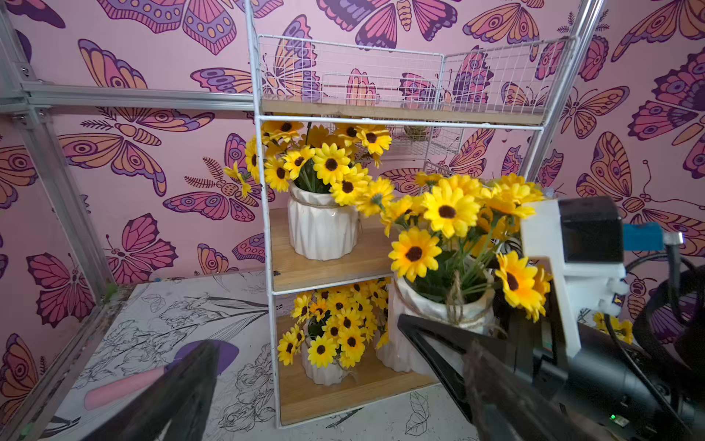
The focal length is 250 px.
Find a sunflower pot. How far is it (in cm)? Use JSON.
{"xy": [321, 222], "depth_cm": 27.9}
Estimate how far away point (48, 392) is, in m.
0.409
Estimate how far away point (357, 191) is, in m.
0.243
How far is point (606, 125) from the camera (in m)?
0.614
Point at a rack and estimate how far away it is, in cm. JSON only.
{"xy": [498, 86], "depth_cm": 66.5}
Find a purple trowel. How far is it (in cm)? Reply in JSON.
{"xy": [121, 388], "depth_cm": 38.5}
